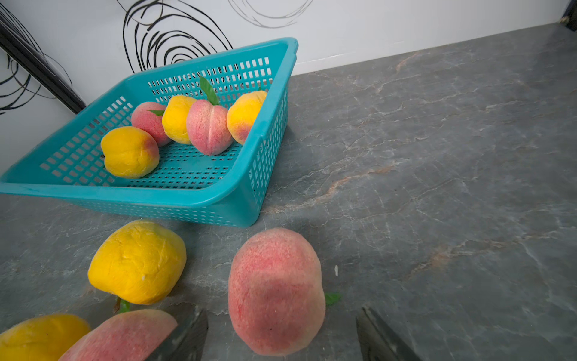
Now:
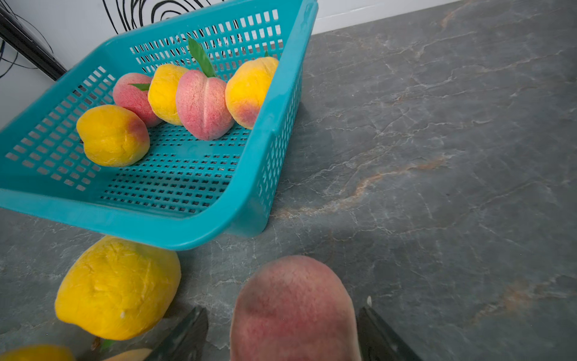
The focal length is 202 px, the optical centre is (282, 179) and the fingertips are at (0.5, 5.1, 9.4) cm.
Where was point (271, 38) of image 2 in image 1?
[264, 77]
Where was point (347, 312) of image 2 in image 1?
[311, 258]
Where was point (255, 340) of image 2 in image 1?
[247, 273]
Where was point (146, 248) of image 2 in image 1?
[161, 230]
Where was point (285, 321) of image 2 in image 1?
[268, 258]
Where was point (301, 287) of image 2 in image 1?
[279, 239]
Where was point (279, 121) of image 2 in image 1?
[266, 129]
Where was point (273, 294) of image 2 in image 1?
[260, 244]
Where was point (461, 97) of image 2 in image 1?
[408, 121]
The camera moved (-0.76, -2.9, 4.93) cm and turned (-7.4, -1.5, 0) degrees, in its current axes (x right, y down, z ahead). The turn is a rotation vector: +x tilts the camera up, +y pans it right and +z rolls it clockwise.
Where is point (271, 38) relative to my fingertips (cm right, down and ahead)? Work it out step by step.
Match in image 1: (264, 77)
Lens distortion: small
Corrected for the turn = (264, 77) rotated by (7.4, 1.5, 0) degrees = (268, 42)
Parallax in y = 42 - 38 = 4 px, too small to triangulate
Estimated depth ~ 24.7 cm
Right of the camera ~ -1.3 cm
Down from the camera ~ -16.2 cm
From the fingertips = (right, down, depth) - fingertips = (-1.3, -16.2, 24.7) - (0.5, 5.1, 9.4) = (-1.8, -21.3, 15.3) cm
Between the fingers? no
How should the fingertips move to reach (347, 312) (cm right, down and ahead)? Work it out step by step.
Match in image 1: (311, 258)
Lens distortion: small
Corrected for the turn = (311, 258) rotated by (7.4, 1.5, 0) degrees = (315, 229)
Parallax in y = 229 - 312 = -83 px
Pixels from centre = 229 - 179 = 50 px
Depth = (focal length * move down - pixels from centre * move ahead) / parallax = (202 * (-2.9) - 50 * 4.93) / (-83) = (-585.8 - 246.5) / (-83) = -832.3 / (-83) = 10.0 cm
Right of the camera ~ 3.2 cm
Down from the camera ~ 6.1 cm
From the fingertips = (right, down, depth) - fingertips = (3.2, 6.1, 10.0) - (0.5, 5.1, 9.4) = (2.7, 1.0, 0.6) cm
Between the fingers? maybe
